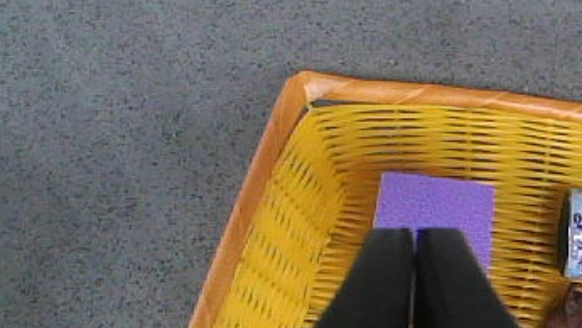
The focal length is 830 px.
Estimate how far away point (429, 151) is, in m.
0.483
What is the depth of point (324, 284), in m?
0.466
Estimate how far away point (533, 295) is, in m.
0.460
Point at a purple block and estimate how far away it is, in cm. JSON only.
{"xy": [415, 200], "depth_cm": 42.7}
